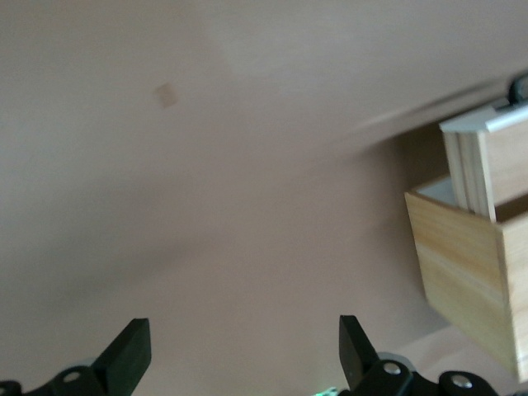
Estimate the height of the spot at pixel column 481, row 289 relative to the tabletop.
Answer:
16.1 centimetres
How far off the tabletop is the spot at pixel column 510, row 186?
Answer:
11.1 centimetres
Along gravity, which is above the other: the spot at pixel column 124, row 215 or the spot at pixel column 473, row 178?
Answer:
The spot at pixel column 473, row 178
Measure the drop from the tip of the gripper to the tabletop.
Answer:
36.8 centimetres
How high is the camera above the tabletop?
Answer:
50.9 centimetres
